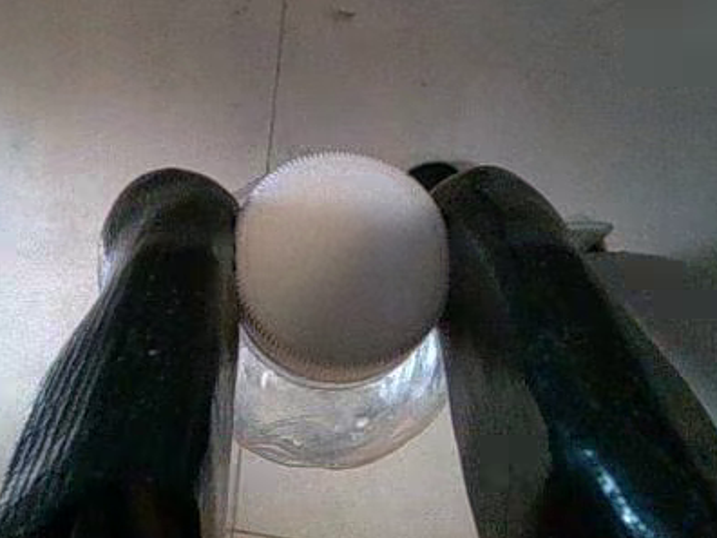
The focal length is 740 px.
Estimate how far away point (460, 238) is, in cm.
8.6
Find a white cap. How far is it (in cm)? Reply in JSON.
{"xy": [343, 269], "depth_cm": 8.7}
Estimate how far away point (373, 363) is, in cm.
8.5
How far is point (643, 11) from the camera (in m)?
0.625
